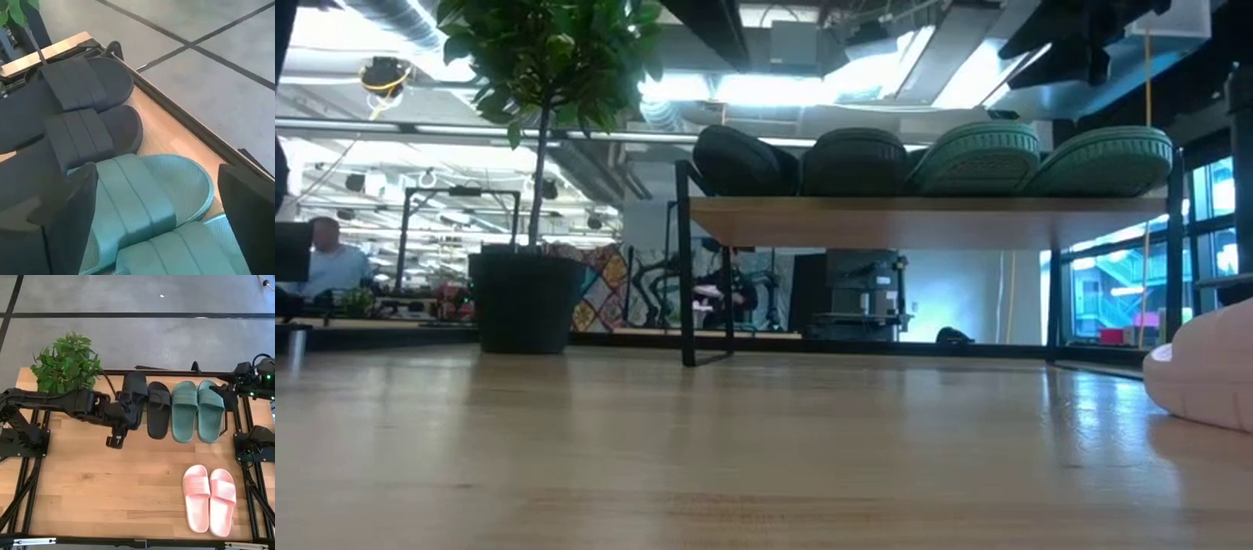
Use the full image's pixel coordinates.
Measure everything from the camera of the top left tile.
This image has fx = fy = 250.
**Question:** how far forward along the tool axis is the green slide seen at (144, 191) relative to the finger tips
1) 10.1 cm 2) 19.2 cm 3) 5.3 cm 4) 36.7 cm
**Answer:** 1)

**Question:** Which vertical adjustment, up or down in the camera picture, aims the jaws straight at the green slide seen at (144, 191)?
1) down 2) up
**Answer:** 1)

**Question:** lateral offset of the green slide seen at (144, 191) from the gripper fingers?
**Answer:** 0.3 cm to the left

